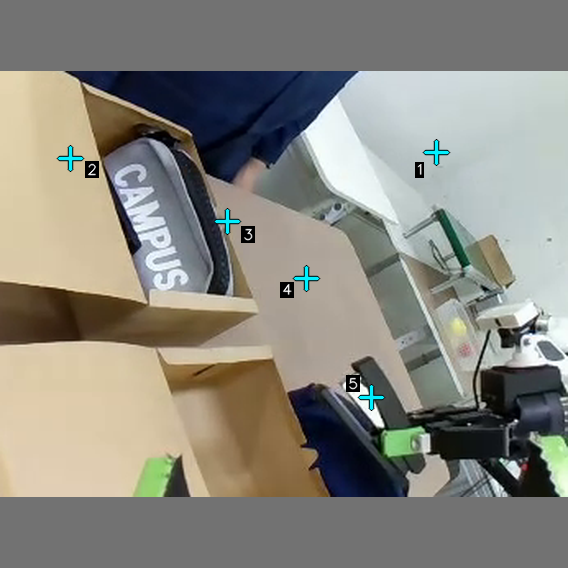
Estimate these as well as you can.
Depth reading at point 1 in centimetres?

340.9 cm

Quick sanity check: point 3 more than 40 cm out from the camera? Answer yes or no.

Yes

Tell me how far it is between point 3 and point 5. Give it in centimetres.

43.4 cm

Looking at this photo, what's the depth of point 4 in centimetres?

101.2 cm

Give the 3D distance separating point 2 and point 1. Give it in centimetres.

320.6 cm

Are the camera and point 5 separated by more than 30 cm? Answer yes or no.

Yes

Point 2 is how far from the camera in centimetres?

46.8 cm

